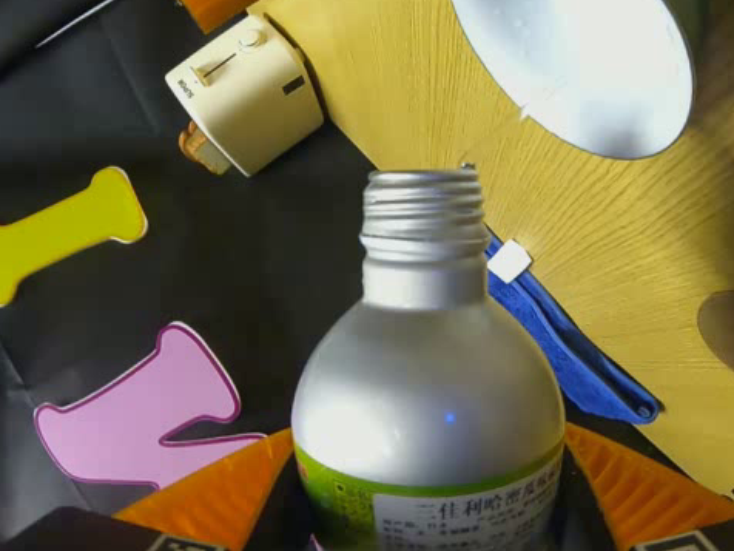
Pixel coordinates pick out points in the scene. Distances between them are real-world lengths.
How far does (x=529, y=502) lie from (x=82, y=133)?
2.353 feet

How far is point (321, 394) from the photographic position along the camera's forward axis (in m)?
0.106

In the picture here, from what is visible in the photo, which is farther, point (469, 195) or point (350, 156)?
point (350, 156)

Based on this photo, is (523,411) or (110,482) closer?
(523,411)

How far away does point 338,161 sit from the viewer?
26.31 inches

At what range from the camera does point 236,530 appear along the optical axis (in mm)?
93

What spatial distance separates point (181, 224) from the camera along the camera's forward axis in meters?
0.621

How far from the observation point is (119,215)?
1.968 feet

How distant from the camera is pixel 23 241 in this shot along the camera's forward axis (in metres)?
0.567

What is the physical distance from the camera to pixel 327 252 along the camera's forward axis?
67.9cm

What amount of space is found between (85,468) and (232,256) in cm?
39.9

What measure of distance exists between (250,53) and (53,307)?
0.471 m

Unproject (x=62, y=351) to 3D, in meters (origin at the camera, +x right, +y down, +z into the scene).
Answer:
(-0.430, 0.136, 0.596)

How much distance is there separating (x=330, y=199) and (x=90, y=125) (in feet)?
1.225

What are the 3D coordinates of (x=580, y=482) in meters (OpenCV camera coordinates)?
(0.050, 0.060, 0.104)

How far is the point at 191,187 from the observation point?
62.0cm

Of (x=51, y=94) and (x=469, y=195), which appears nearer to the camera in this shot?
(x=469, y=195)

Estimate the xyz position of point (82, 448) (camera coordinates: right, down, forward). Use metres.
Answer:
(-0.385, 0.275, 0.548)

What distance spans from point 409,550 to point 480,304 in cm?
6.6

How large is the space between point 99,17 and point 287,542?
772 mm

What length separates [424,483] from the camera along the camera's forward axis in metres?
0.090
